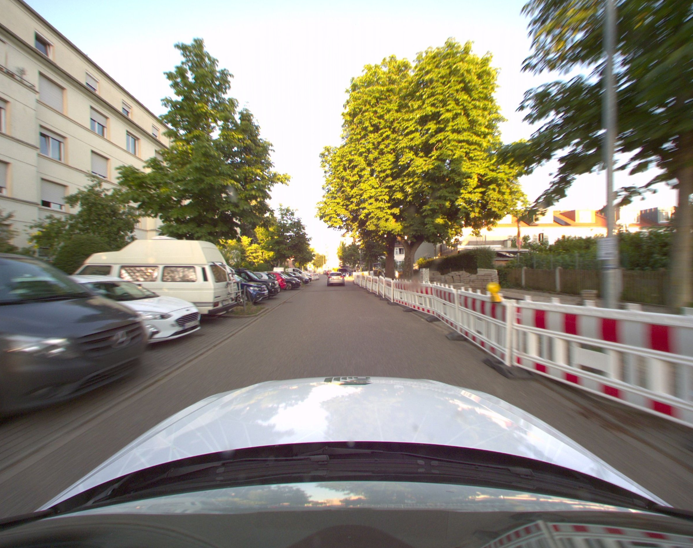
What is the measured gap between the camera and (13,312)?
2947mm

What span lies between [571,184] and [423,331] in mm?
4705

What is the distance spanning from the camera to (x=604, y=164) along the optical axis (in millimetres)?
4081

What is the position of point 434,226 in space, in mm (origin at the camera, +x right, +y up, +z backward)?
(5560, 3002, -17898)

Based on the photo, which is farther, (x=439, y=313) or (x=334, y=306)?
(x=334, y=306)

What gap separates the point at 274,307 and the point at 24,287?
8794mm

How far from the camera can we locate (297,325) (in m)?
7.95

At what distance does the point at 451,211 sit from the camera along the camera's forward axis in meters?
20.6

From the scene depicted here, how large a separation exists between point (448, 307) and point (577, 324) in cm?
375

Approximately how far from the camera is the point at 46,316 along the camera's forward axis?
3.11 m

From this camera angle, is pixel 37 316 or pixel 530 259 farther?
pixel 530 259

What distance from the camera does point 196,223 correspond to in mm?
9990

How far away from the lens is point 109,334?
3.55m

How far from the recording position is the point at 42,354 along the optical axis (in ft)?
9.33

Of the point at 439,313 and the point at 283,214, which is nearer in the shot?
the point at 439,313

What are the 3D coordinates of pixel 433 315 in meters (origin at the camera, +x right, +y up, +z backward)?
(2.63, -1.24, -8.67)

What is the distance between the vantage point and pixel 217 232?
1106 centimetres

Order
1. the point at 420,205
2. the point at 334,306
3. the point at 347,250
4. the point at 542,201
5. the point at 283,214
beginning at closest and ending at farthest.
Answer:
the point at 542,201 < the point at 334,306 < the point at 420,205 < the point at 283,214 < the point at 347,250

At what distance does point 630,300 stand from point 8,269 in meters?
15.5

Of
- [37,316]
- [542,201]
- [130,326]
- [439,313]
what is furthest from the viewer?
[439,313]

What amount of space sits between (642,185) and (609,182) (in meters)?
1.36

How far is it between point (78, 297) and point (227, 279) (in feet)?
14.7

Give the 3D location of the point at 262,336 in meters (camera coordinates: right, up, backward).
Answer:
(-2.02, -1.47, -6.72)
